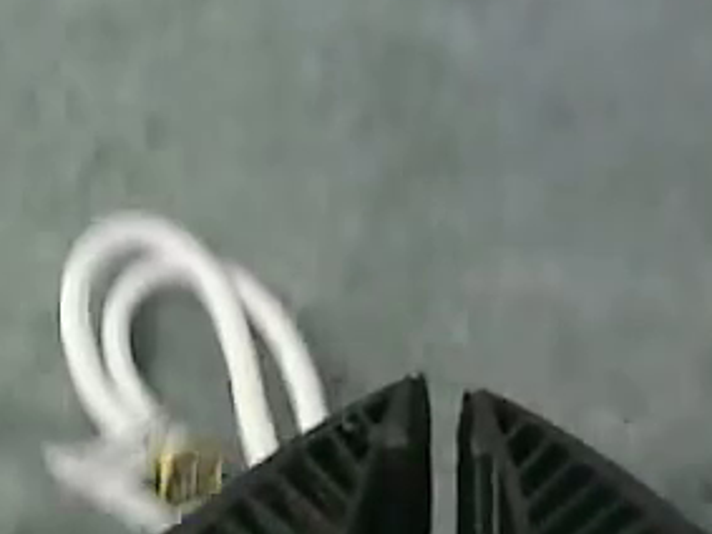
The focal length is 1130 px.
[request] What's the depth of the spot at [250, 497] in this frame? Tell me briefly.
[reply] Around 112 mm.
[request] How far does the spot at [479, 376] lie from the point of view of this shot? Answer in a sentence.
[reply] It's about 229 mm away.
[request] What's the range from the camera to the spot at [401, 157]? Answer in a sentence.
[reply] The spot at [401, 157] sits about 270 mm away.
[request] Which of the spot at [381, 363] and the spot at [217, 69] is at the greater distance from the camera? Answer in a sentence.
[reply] That's the spot at [217, 69].
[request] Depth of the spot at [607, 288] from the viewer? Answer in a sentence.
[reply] That's 240 mm.
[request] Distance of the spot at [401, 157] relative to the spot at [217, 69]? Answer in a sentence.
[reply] It comes to 58 mm.
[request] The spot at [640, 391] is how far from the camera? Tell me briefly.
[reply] Around 223 mm.
